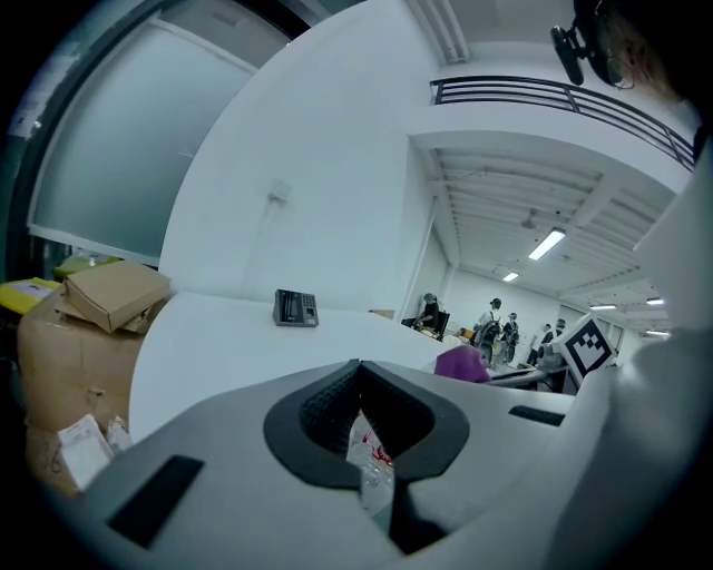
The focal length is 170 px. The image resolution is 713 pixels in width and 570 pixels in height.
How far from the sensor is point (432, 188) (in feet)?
6.915

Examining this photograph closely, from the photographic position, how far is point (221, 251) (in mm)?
554

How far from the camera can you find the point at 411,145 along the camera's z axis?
1392 millimetres

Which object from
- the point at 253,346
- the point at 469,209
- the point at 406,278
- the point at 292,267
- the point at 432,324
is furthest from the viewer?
the point at 432,324

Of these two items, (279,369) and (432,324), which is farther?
(432,324)

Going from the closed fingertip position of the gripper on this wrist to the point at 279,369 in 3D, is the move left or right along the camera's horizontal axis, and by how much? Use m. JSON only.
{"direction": "left", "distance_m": 0.182}

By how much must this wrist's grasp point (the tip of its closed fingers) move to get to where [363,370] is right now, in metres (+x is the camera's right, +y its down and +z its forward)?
(-0.004, 0.000, -0.013)

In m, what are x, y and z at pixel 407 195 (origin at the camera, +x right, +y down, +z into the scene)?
(0.507, -0.907, 1.578)

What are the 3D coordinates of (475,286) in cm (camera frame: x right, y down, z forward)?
(334.4, 9.8, 423.4)

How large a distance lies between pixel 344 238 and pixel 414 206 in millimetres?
1195

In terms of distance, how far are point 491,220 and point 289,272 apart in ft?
11.304

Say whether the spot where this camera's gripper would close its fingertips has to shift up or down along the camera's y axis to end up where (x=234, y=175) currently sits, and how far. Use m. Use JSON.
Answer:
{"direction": "up", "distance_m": 0.475}

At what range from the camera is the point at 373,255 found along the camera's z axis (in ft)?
4.573

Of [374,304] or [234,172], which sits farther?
[374,304]

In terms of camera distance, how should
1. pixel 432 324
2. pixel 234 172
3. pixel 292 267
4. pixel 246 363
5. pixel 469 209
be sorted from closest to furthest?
pixel 246 363, pixel 234 172, pixel 292 267, pixel 469 209, pixel 432 324

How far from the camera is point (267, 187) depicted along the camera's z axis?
24.51 inches

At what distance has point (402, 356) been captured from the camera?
1.944 ft

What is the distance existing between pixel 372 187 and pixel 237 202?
915mm

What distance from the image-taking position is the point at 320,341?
53.2 centimetres

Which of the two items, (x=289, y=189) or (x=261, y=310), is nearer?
(x=261, y=310)

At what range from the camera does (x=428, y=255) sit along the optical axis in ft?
10.555

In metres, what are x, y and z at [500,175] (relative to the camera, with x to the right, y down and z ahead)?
(1.725, -1.308, 1.453)

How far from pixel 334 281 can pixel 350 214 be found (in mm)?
454

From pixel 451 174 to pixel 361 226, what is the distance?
6.024ft

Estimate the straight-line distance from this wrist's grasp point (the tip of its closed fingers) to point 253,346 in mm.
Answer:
388

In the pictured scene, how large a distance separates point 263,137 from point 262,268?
1.916 ft

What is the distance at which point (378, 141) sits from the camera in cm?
102.8
